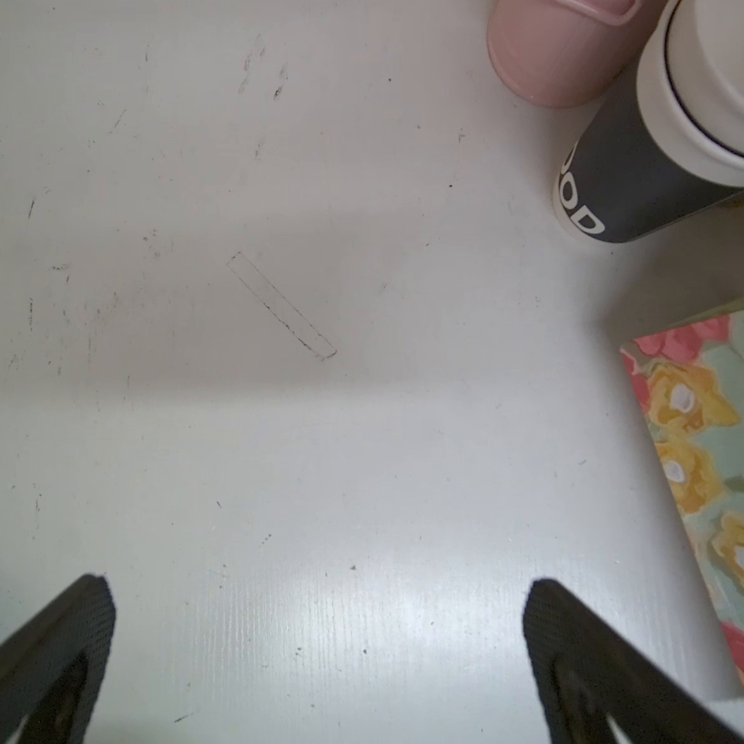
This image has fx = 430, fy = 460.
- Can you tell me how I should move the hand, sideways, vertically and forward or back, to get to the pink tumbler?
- right: 137 millimeters / up: 135 millimeters / forward: 222 millimeters
